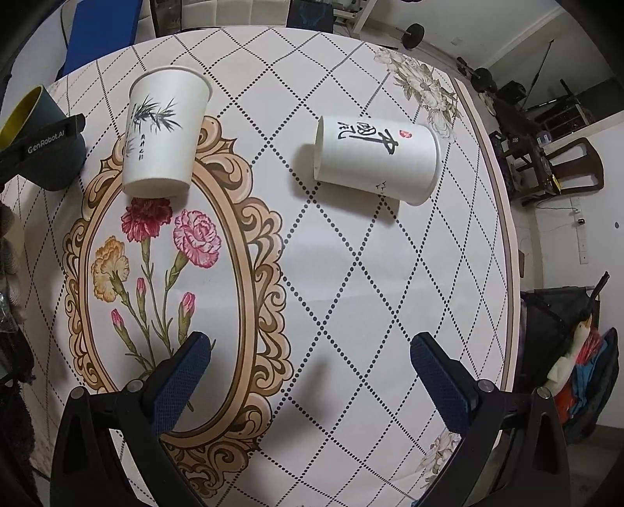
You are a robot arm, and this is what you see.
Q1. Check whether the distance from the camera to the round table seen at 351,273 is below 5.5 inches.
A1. no

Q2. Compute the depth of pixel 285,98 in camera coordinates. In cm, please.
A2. roughly 19.6 centimetres

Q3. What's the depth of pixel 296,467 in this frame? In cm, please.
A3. roughly 16.9 centimetres

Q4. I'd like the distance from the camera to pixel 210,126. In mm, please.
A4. roughly 178 millimetres

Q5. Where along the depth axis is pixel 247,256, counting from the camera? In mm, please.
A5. roughly 177 millimetres

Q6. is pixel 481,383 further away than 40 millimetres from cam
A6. yes

